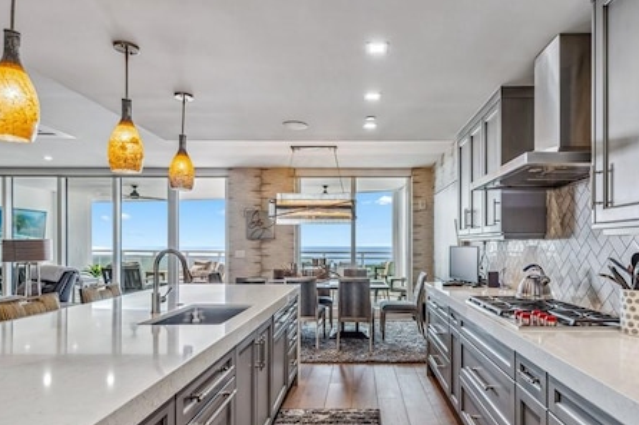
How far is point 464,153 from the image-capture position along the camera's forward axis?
421cm

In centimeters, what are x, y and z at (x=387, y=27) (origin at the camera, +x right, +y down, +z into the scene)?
(37, -98, 238)

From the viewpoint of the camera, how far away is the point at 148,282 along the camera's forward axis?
29.3 feet

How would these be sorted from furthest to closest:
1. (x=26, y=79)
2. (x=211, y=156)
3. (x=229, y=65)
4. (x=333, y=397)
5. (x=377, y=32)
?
1. (x=211, y=156)
2. (x=333, y=397)
3. (x=229, y=65)
4. (x=377, y=32)
5. (x=26, y=79)

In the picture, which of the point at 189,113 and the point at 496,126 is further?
the point at 189,113

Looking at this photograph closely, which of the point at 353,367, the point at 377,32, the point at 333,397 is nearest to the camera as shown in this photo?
the point at 377,32

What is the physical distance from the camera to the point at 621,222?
1.63m

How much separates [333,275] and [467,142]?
4.01 metres

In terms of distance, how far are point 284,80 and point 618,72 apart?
2130 mm

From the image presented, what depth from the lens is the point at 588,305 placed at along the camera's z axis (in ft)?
7.77

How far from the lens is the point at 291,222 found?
6475 mm

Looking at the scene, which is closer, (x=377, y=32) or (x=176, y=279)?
(x=377, y=32)

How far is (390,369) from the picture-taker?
4555 mm

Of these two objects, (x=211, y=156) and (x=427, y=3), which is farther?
(x=211, y=156)

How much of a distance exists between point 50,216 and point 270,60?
25.2 feet

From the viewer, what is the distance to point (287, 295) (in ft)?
11.3

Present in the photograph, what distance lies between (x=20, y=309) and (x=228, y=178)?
5825 millimetres

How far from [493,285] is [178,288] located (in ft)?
9.07

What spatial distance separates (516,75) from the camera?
2908mm

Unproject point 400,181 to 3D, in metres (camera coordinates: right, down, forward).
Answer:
(1.63, -0.61, 8.57)

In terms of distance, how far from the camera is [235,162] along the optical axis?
7.93 metres

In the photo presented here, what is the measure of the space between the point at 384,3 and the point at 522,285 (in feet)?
6.57

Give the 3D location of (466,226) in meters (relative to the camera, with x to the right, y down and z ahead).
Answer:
(1.44, 0.14, 4.14)
